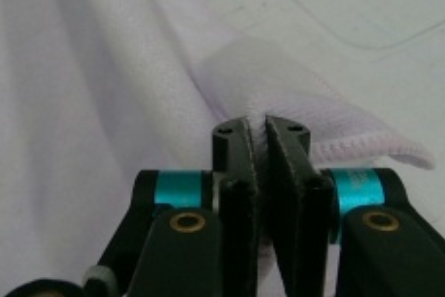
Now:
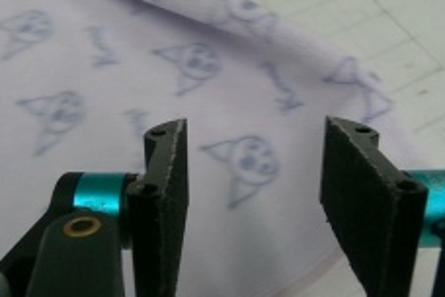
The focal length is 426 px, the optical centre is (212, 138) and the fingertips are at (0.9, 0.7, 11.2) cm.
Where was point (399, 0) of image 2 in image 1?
[345, 92]
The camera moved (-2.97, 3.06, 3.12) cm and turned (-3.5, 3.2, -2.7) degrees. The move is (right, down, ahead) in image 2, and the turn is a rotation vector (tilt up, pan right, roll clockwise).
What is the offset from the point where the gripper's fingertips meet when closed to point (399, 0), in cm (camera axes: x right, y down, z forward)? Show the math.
Same point in image 1: (345, 92)
Lens distortion: small
Corrected for the turn = (345, 92) rotated by (3.5, -3.2, 2.7) degrees = (323, 72)
Disparity in x = 323 - 399 = -76 px
Pixels from centre = 323 - 212 = 111 px
Depth = (focal length * move right - pixels from centre * move ahead) / disparity = (426 * (-2.97) - 111 * 3.12) / (-76) = (-1265.22 - 346.32) / (-76) = -1611.54 / (-76) = 21.2 cm
Right of the camera = (x - centre x) * depth / focal length = (399 - 212) * 21.2 / 426 = 9.3 cm
Down from the camera = (y - centre y) * depth / focal length = (0 - 138) * 21.2 / 426 = -6.9 cm
From the fingertips = (right, down, depth) - fingertips = (9.3, -6.9, 21.2) - (0.9, 0.7, 11.2) = (8.4, -7.6, 10.0) cm
Between the fingers? no
